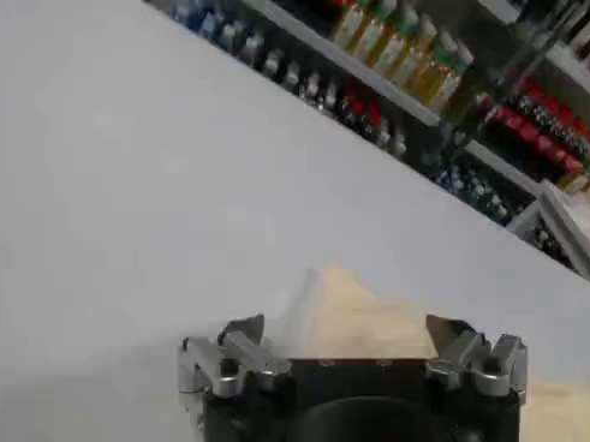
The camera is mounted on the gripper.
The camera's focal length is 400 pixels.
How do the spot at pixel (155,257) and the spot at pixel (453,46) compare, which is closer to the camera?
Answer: The spot at pixel (155,257).
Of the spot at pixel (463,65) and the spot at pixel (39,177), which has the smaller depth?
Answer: The spot at pixel (39,177).
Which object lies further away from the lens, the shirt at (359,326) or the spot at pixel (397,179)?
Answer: The spot at pixel (397,179).
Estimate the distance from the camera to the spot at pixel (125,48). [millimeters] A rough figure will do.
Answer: 394 mm.
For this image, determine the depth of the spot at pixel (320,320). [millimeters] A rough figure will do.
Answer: 267 mm.
